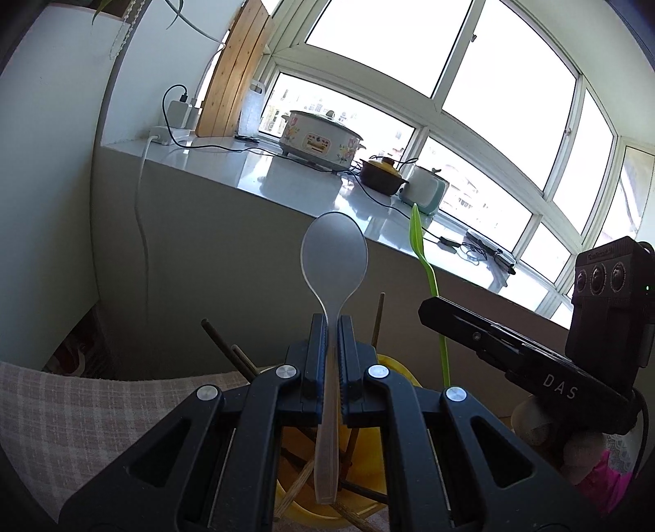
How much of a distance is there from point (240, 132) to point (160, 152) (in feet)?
1.81

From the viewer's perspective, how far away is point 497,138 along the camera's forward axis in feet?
3.01

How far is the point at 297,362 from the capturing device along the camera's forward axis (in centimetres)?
8.3

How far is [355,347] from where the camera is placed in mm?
91

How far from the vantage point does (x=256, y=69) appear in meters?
0.73

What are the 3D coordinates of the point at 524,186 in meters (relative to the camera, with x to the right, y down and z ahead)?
(1.059, -0.389, 1.009)

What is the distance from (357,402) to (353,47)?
3.725 ft

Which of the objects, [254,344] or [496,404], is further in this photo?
[496,404]

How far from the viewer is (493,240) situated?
1.18 m

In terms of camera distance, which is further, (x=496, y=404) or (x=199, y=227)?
(x=496, y=404)

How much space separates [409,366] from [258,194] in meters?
0.39

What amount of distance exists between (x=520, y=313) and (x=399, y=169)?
68.8 cm

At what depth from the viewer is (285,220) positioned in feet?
0.99

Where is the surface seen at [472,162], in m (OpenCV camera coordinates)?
(0.676, -0.451, 0.970)

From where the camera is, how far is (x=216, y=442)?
0.05m

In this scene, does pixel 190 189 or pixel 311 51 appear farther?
pixel 311 51

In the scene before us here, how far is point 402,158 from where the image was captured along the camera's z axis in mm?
993
